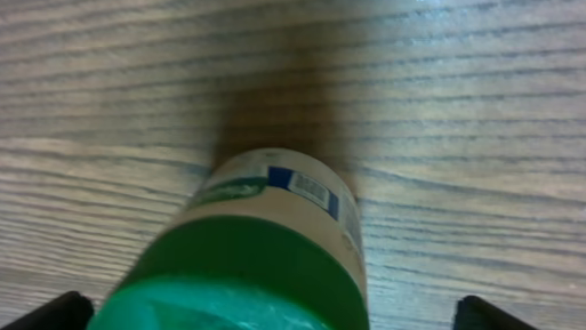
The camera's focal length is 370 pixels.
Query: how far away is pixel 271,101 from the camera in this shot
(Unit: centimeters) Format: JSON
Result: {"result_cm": 14.2}
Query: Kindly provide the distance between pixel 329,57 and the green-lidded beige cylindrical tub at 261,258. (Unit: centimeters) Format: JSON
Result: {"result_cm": 8.4}
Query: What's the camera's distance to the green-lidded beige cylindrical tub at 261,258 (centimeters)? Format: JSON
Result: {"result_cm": 7.6}
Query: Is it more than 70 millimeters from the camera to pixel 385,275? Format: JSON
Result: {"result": true}
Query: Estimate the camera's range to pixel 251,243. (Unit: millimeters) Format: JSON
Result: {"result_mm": 80}
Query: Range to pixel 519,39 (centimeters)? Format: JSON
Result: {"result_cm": 12.5}
